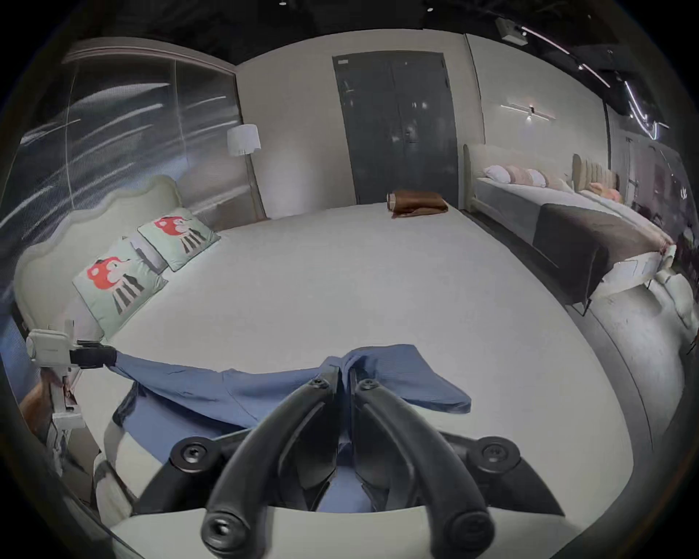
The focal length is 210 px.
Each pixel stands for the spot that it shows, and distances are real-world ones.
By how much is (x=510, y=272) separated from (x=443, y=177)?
8.524 ft

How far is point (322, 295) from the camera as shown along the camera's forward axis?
0.49 meters

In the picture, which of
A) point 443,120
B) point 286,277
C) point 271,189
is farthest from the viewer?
point 271,189

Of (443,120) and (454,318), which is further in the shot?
(443,120)

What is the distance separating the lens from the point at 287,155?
2407 millimetres

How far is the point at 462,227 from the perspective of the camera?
2.395 feet

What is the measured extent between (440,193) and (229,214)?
2.77m

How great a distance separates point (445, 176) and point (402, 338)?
2.88 metres

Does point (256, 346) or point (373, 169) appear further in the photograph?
point (373, 169)

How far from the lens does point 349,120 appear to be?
7.033 ft

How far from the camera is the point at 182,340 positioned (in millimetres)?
404

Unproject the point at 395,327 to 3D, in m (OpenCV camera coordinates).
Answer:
(0.084, 0.087, 0.368)

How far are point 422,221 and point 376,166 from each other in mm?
2074

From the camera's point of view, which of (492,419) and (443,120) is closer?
(492,419)

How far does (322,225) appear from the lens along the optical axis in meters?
0.98

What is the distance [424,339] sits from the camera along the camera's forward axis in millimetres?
334

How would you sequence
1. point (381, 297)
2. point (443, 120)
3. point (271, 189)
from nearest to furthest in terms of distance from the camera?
point (381, 297) < point (443, 120) < point (271, 189)

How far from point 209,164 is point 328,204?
5.432 feet

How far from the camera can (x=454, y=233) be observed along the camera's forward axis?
689 millimetres

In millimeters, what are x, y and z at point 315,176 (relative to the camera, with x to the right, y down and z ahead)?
(-469, -1409, 2563)

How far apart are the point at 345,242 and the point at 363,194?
7.317 feet

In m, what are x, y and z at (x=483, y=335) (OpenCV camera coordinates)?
(0.237, 0.098, 0.310)

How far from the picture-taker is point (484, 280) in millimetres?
438
